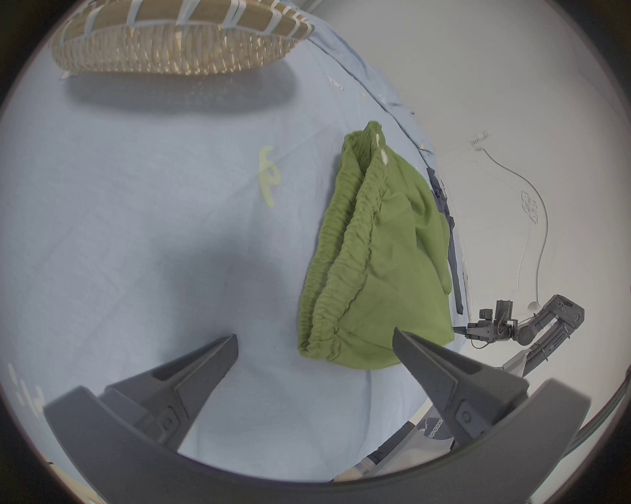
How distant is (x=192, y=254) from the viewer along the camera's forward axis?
0.08 metres

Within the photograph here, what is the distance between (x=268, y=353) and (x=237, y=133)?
0.520 ft

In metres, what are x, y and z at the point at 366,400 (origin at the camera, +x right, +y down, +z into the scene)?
(0.051, 0.147, 0.131)

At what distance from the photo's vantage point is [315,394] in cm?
10.3

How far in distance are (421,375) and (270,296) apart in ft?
0.31

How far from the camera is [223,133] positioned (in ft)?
0.33

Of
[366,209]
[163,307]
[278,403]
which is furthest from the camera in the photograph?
[366,209]

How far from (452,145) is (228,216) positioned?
5.826ft

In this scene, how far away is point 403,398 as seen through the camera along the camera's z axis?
6.83 inches

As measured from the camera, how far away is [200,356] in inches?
2.25

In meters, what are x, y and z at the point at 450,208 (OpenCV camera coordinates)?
(0.968, -0.318, 0.999)

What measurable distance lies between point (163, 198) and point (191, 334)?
0.245 ft

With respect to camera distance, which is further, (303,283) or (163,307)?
(303,283)

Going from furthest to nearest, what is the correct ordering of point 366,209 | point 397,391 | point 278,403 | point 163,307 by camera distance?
point 397,391 → point 366,209 → point 278,403 → point 163,307

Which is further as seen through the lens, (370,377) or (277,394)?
(370,377)

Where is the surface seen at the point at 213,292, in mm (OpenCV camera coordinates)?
(-55, 22, 82)

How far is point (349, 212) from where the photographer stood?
0.457 feet

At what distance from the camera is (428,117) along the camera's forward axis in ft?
4.02

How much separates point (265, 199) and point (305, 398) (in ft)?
0.48

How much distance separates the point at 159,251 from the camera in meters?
0.07

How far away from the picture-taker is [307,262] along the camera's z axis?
0.13 m

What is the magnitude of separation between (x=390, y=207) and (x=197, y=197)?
0.15m

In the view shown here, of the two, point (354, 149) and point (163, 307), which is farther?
point (354, 149)
